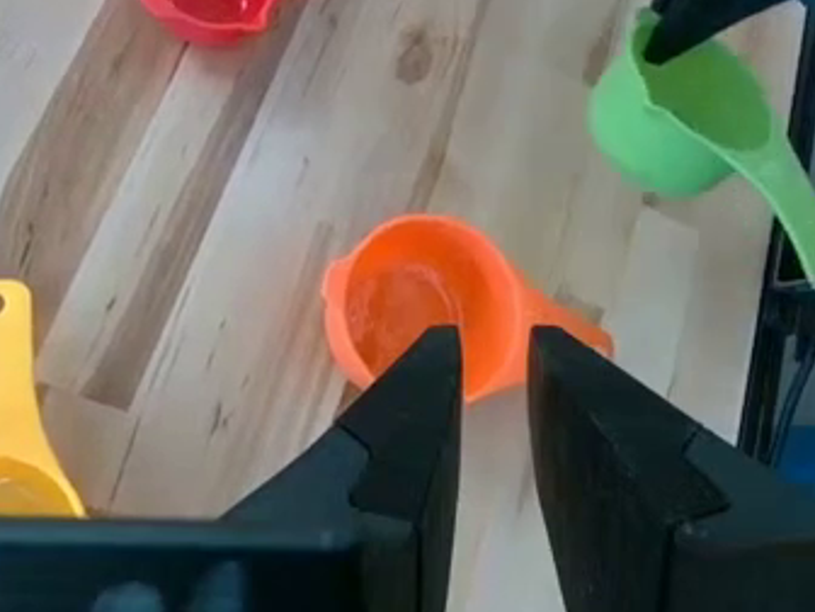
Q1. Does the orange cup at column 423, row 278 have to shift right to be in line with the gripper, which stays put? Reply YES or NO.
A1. YES

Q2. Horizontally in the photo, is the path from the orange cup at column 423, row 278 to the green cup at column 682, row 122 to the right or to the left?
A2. right

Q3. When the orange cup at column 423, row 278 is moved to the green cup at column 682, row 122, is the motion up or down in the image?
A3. up

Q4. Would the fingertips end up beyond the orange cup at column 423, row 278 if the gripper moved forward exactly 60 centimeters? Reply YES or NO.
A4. YES

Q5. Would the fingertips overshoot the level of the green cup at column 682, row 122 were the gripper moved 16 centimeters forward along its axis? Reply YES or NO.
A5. NO

